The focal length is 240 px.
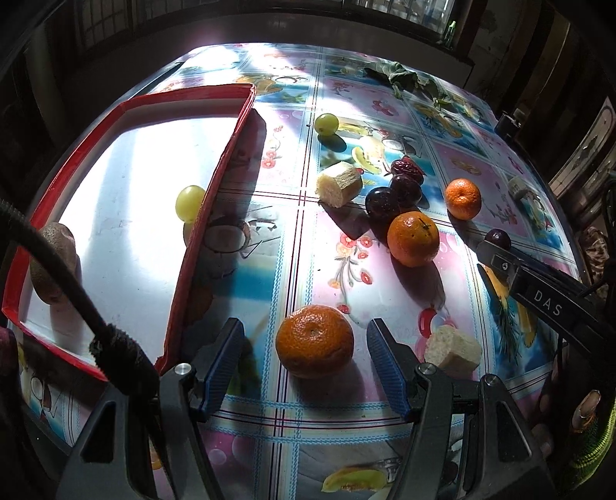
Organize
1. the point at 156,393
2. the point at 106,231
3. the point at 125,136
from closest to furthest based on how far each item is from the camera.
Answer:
the point at 156,393 < the point at 106,231 < the point at 125,136

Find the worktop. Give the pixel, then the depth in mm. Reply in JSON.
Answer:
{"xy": [292, 250], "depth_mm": 150}

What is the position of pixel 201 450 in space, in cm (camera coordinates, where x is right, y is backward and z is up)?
(-2.8, -4.3, -5.1)

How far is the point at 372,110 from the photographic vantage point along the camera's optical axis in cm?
26.0

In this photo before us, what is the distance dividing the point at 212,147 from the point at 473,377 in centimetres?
28.1

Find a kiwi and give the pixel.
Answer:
(43, 282)

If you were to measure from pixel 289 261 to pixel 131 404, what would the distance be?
11.6cm

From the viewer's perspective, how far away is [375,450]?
94 millimetres

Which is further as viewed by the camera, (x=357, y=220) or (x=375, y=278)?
(x=357, y=220)

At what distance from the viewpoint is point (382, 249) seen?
0.16 m

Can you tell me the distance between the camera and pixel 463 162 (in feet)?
0.78

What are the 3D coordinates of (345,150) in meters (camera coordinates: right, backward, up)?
(0.038, -0.206, 0.104)

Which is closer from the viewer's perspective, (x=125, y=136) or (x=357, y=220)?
(x=357, y=220)

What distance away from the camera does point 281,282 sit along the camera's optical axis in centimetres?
13.9

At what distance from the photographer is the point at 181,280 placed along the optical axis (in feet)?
0.34

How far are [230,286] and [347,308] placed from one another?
0.229ft

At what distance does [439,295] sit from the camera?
0.15 meters

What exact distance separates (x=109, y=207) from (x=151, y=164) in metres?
0.06

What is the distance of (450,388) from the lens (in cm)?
6.1
